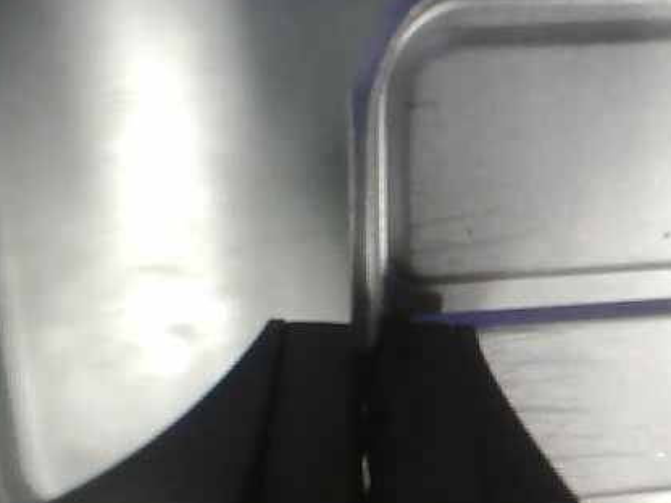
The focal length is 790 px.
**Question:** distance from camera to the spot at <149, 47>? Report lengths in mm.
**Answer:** Depth: 295 mm.

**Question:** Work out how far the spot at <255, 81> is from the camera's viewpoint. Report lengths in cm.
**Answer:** Maybe 29.4 cm.

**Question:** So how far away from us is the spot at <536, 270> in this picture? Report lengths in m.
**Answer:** 0.131 m or so.

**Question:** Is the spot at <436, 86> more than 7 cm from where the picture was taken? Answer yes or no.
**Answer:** Yes.

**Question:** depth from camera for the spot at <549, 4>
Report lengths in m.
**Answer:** It's about 0.114 m away.

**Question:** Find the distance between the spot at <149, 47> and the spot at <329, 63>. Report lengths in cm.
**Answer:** About 6.7 cm.

